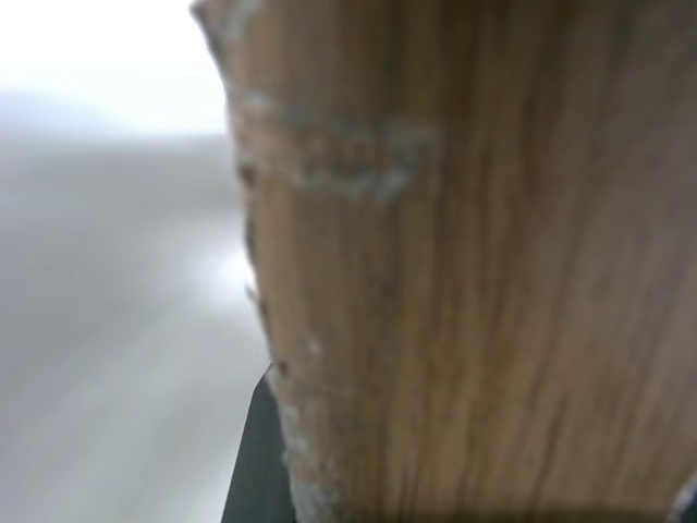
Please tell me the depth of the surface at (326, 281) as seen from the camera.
Estimated at 5.5 cm.

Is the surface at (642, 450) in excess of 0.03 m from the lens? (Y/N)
Y

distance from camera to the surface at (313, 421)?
Estimated at 6.4 cm.

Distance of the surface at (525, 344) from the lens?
Close to 5.4 cm.

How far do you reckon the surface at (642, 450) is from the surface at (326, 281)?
That's roughly 4.8 cm.

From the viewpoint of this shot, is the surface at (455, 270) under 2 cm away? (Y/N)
N

